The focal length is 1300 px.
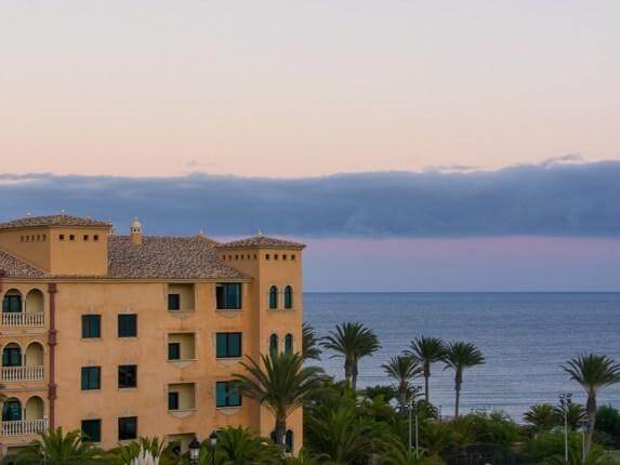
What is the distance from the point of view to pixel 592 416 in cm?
6743

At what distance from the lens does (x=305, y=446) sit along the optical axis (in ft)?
205

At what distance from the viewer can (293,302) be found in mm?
62079

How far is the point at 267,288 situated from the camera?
6139cm

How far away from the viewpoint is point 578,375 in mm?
71377

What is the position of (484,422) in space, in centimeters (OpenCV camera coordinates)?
(963, 1051, 7281)

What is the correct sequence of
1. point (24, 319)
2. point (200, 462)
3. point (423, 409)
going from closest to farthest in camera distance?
point (200, 462) < point (24, 319) < point (423, 409)

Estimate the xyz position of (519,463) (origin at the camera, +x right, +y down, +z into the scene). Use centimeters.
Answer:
(1061, 1170, 6666)

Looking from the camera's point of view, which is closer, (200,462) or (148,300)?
(200,462)

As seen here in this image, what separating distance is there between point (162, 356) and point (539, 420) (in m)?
30.1

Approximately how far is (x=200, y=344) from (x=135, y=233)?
682 centimetres

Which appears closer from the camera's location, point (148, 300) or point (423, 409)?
point (148, 300)

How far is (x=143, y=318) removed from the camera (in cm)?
5893

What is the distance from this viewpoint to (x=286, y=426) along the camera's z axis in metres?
60.4

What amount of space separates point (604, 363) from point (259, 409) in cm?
2030

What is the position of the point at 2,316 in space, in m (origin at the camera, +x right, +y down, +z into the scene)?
(-13.12, 3.58, 55.10)

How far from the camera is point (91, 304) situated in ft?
189

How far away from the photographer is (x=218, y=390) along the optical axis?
199 feet

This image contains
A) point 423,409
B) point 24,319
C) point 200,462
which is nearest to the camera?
point 200,462

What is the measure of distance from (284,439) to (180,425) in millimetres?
4876

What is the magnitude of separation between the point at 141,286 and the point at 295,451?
10.7 metres

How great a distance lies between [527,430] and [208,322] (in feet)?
86.7

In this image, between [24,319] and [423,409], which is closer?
[24,319]
